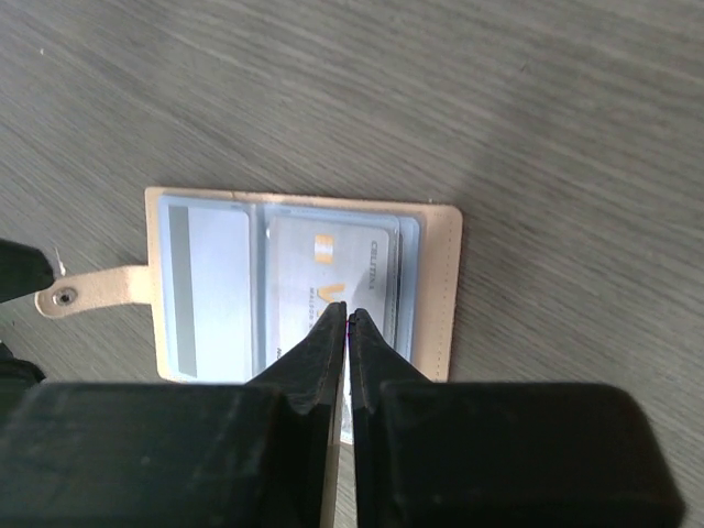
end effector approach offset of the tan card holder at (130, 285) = 56 millimetres.
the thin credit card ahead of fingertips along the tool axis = 27 millimetres.
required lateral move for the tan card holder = Left.
